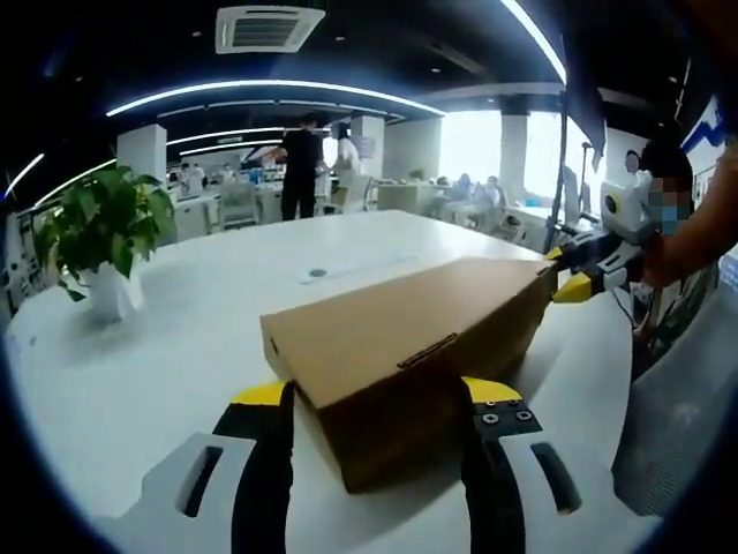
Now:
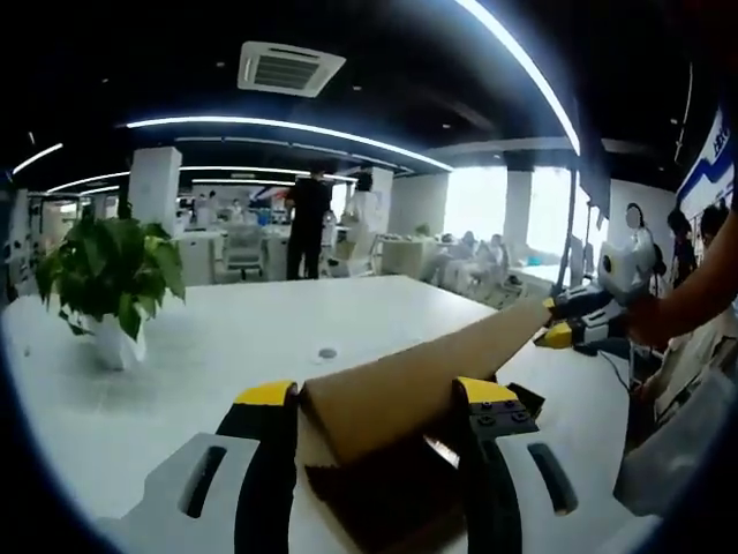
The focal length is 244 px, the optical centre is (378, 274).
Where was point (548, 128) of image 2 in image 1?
[542, 73]
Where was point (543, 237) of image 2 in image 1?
[540, 179]
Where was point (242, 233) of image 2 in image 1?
[235, 192]
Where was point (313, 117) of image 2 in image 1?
[296, 71]
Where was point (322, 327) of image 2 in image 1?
[315, 254]
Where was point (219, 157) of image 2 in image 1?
[204, 125]
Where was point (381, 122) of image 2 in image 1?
[367, 71]
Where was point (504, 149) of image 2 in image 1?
[497, 93]
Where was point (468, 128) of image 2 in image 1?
[459, 72]
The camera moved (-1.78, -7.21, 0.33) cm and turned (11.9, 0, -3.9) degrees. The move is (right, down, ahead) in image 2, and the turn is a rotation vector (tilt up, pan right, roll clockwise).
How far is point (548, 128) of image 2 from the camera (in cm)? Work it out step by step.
Match in image 1: (542, 73)
Lens distortion: too large to triangulate
Depth ≈ 251.4 cm
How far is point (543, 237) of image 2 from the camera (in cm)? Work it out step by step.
Match in image 1: (540, 179)
Lens distortion: too large to triangulate
Depth ≈ 378.5 cm
